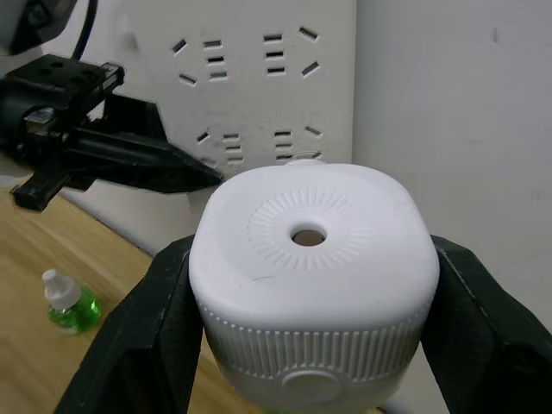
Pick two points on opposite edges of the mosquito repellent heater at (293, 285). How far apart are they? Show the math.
Actual size ≈ 5.1 cm
Edges: (189, 280), (434, 294)
Size in pixels = √((434 - 189)² + (294 - 280)²) = 245 px
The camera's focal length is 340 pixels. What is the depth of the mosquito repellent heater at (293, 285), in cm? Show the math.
Distance = focal length × actual size / size in pixels = 340 × 5.1 / 245 = 7.1 cm
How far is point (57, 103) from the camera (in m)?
0.147
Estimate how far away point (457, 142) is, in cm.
14.8
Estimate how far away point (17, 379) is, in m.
0.317
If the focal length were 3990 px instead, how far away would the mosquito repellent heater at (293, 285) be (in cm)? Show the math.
Distance = focal length × actual size / size in pixels = 3990 × 5.1 / 245 = 83.1 cm
